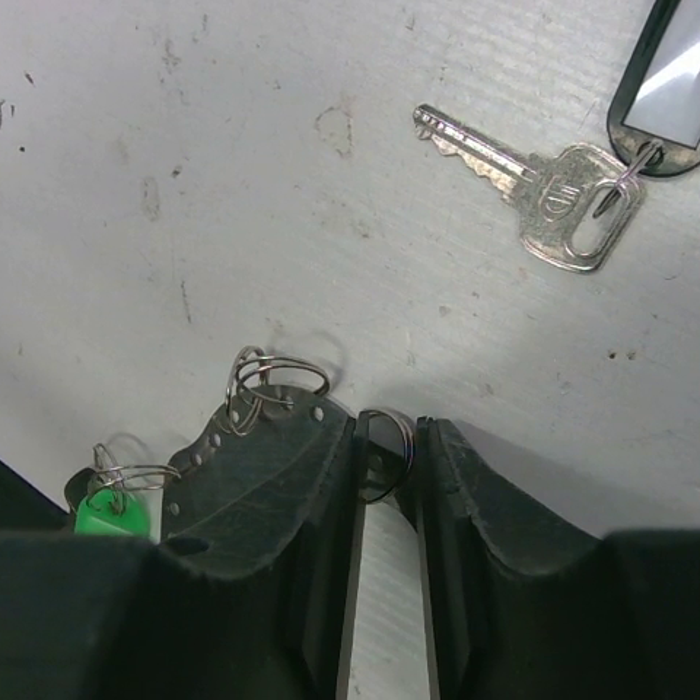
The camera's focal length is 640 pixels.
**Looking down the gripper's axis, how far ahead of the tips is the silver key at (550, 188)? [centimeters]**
Looks like 2.9 centimeters.

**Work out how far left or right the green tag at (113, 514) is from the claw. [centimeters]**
I'd say 8.5 centimeters left.

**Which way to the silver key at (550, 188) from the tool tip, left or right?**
I'm going with right.

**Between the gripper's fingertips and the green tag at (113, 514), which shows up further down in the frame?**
The green tag at (113, 514) is further down in the frame.

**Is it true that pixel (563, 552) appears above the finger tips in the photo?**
No.

